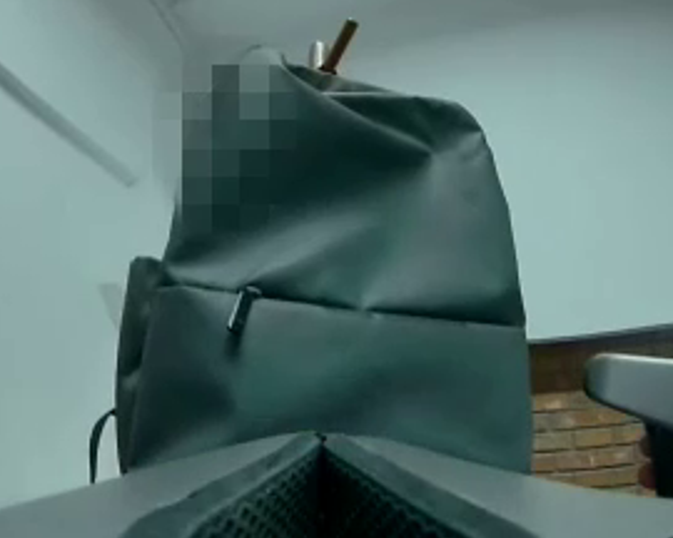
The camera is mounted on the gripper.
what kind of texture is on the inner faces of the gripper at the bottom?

a bumpy, grid-like texture

Which would the camera see as farther away: the backpack at (330, 292) or the spot at (562, 382)?

spot at (562, 382)

How far apart, point to point, are the spot at (547, 18) and the backpack at (330, 292) in mm? Number only.

1868

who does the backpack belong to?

can't tell from the photo

Would you say the spot at (58, 133) is behind the spot at (547, 18), depth-wise, from the camera's view? Reply YES or NO.

NO

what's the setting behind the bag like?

it looks like an indoor space with pale, plain walls and a patch of brickwork low on the right.

